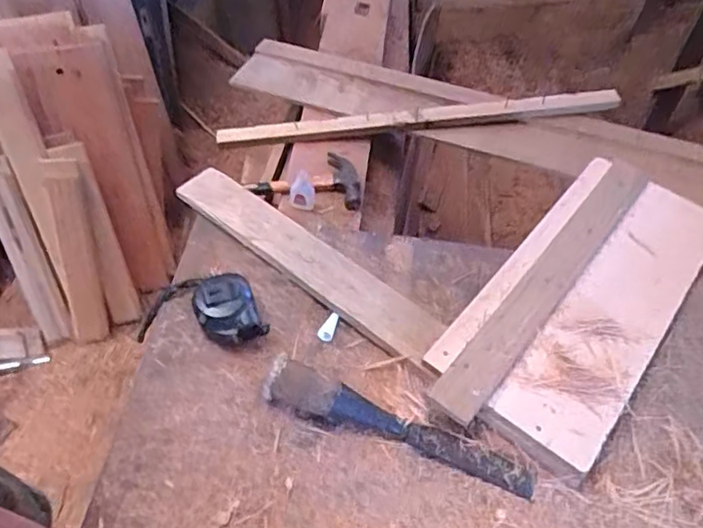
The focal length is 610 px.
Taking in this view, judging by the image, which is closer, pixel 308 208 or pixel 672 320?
pixel 672 320

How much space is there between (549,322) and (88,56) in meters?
1.24

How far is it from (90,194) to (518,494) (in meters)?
1.31

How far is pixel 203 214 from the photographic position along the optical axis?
689mm

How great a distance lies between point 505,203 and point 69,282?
1.17 metres

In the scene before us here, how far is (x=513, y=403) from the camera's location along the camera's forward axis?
551 millimetres

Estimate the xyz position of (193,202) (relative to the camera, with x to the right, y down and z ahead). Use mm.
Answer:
(-179, -70, 691)

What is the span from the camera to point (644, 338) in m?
0.62

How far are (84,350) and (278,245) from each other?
117.3cm

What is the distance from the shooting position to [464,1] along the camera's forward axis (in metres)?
1.90

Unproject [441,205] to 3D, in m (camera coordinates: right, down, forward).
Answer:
(0.229, -0.150, 1.563)

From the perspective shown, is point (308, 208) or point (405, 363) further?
point (308, 208)

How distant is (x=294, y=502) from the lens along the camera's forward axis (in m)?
0.51

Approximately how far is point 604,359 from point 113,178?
133.3 centimetres

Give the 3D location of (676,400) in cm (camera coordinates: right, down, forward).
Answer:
(31.3, 13.2, 59.4)

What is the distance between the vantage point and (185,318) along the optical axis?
0.60m

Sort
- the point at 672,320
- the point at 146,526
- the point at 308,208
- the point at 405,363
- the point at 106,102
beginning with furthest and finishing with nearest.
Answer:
the point at 106,102, the point at 308,208, the point at 672,320, the point at 405,363, the point at 146,526

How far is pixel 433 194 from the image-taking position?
5.120ft

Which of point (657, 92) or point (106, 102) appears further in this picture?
point (657, 92)

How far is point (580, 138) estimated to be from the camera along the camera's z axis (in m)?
1.09

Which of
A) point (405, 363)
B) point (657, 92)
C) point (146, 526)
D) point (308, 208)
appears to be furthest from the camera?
point (657, 92)

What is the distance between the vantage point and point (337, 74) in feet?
3.88

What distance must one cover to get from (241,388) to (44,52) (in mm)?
1201
